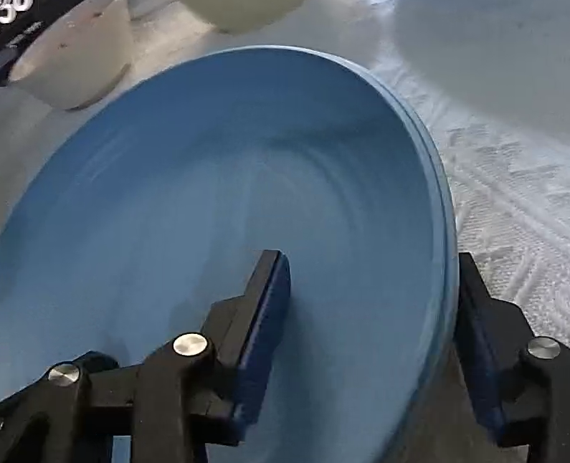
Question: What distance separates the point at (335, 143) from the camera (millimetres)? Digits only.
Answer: 144

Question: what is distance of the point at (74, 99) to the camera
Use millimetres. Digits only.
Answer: 308

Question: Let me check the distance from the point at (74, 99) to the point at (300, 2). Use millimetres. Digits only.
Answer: 189

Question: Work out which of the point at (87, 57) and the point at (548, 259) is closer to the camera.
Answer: point at (548, 259)

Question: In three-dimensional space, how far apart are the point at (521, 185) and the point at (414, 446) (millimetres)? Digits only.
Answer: 90

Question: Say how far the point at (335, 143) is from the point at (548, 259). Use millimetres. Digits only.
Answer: 78

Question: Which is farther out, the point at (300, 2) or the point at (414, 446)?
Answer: point at (300, 2)

